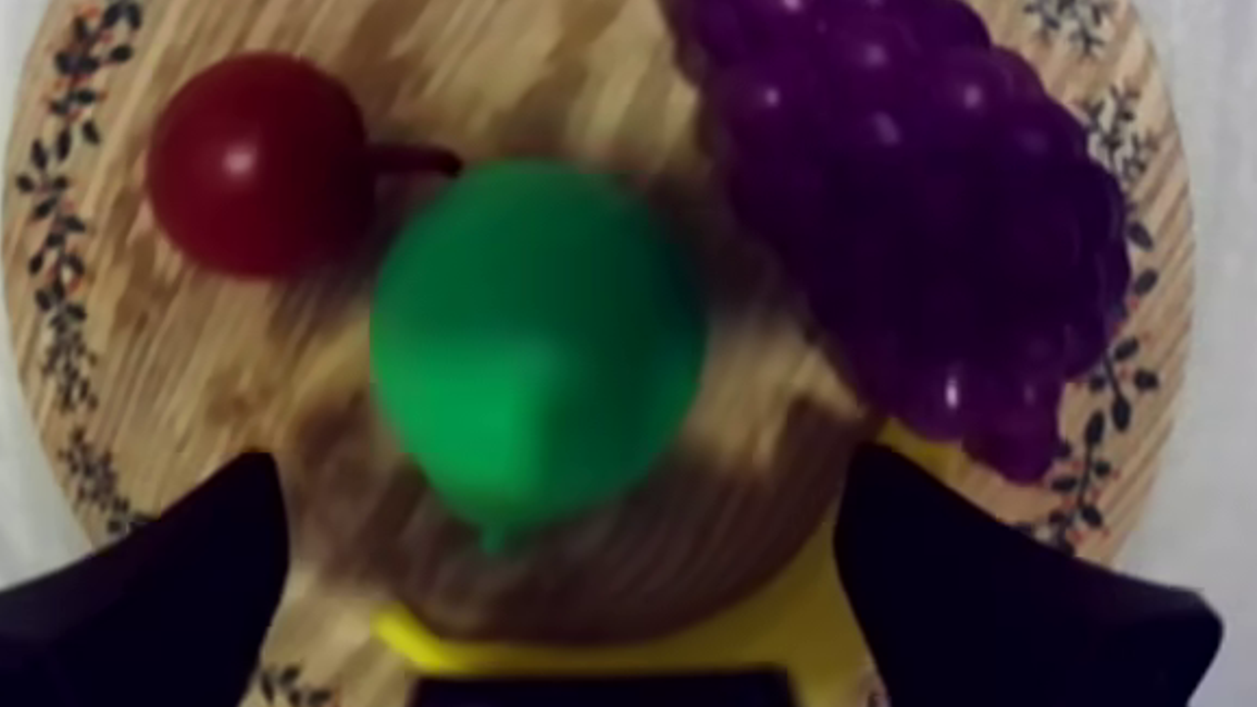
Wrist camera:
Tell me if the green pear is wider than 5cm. yes
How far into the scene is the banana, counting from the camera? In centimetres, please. approximately 21.2cm
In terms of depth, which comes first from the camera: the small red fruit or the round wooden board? the small red fruit
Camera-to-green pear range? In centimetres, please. approximately 13.7cm
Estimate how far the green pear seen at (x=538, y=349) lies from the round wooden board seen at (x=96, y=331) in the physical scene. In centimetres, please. approximately 15.6cm
